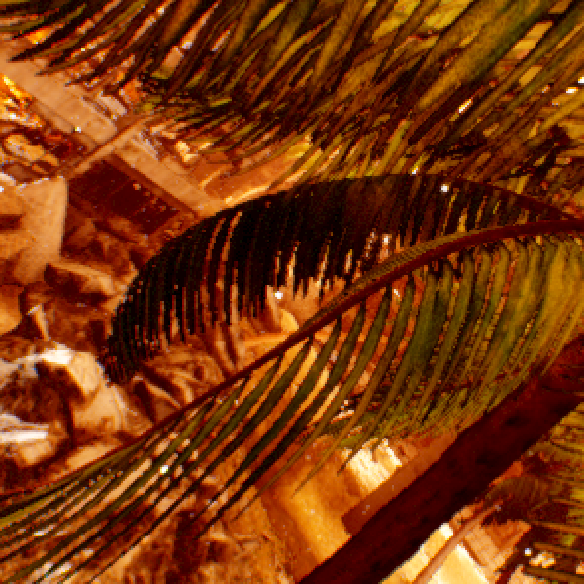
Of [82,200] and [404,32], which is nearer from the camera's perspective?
[404,32]

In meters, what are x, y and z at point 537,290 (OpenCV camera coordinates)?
(0.82, -0.01, 1.99)

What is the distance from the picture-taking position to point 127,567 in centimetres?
1235

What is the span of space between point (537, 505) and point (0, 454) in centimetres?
1570

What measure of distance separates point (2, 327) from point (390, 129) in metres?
14.7

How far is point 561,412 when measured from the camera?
312 centimetres

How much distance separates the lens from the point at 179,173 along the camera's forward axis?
23.3m

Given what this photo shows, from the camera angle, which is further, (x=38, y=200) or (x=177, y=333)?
(x=177, y=333)

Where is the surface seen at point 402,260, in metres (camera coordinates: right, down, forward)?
(0.38, -0.11, 2.07)

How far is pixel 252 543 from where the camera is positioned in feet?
55.4

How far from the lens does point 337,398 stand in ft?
6.15

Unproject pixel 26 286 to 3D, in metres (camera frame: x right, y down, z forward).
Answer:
(-6.87, -0.26, 18.59)

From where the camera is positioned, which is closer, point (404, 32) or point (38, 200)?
point (404, 32)

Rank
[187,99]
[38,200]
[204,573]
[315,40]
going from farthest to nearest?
[38,200]
[204,573]
[187,99]
[315,40]

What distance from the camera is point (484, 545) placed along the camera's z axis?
46102 millimetres

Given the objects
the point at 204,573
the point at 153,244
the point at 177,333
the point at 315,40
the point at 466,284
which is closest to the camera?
the point at 466,284

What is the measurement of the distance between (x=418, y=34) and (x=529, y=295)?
5.61 feet

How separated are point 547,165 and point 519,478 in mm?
19524

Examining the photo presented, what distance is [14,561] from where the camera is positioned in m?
11.7

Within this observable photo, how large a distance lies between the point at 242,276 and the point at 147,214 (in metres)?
23.0

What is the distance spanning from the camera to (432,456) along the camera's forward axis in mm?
31092

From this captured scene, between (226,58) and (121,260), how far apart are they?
21386mm

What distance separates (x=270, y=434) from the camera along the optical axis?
5.91 feet
